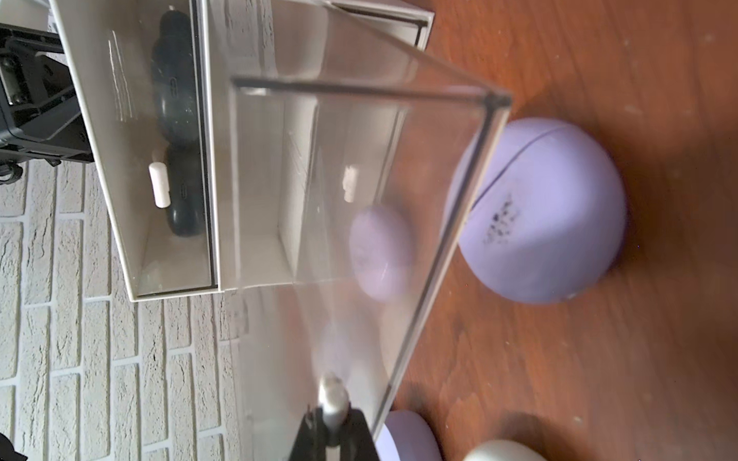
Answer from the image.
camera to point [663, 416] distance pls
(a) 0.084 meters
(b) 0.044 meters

a

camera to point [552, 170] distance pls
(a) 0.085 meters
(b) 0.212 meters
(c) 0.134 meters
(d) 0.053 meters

a

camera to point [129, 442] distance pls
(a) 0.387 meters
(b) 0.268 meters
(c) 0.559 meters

c

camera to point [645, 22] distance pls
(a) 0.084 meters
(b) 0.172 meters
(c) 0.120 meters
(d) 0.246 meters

a

